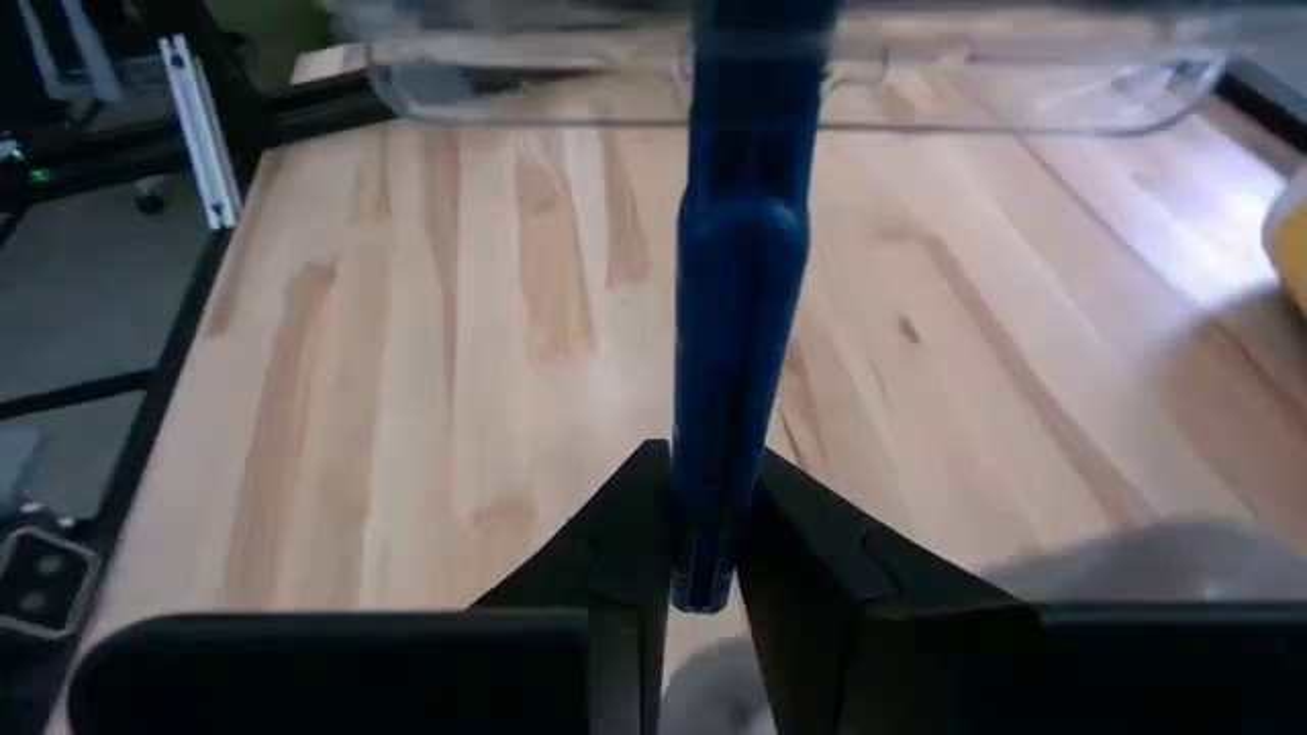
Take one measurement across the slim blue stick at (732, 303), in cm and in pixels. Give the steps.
Actual size ~ 1.1 cm
Edge pixels: (677, 300), (795, 308)
Size in pixels = sqrt((795 - 677)**2 + (308 - 300)**2) = 118 px
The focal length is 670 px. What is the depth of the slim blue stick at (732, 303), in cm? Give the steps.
Depth = focal length * actual size / size in pixels = 670 * 1.1 / 118 = 6.2 cm
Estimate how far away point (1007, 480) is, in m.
0.304
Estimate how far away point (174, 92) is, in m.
0.530
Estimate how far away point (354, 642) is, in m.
0.035
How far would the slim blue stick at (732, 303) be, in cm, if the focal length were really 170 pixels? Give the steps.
Depth = focal length * actual size / size in pixels = 170 * 1.1 / 118 = 1.6 cm
